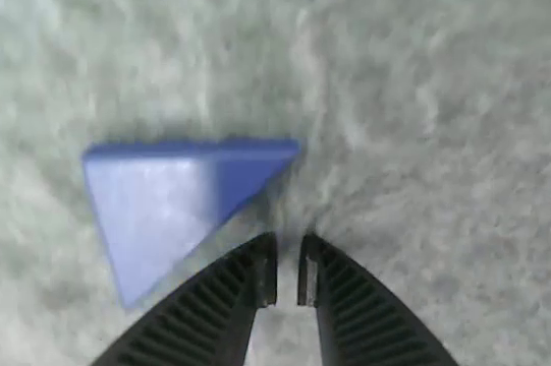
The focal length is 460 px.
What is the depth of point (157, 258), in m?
0.11
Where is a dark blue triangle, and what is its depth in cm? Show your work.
Position in the image: (164, 197)
Edges: (136, 142), (215, 229)
Size in the image = sqrt((215 - 136)**2 + (229 - 142)**2) = 118 px
Actual size ~ 2.7 cm
Distance from the camera = focal length * actual size / size in the image = 460 * 2.7 / 118 = 10.5 cm
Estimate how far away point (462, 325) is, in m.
0.13
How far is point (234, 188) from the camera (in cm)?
10.5
